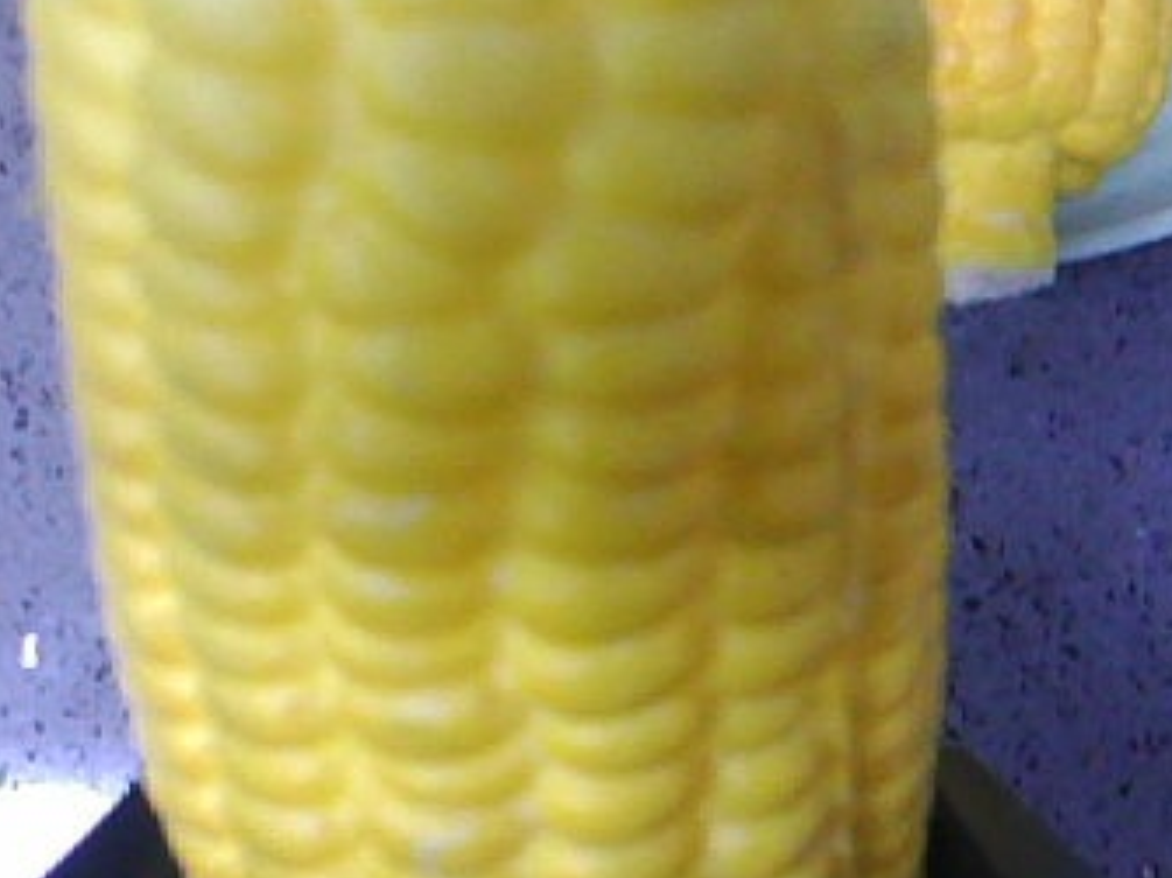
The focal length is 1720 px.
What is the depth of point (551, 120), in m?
0.068
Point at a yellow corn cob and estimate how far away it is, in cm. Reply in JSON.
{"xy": [481, 1], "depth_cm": 6.6}
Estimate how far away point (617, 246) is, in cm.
7.1
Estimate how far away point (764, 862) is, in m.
0.088
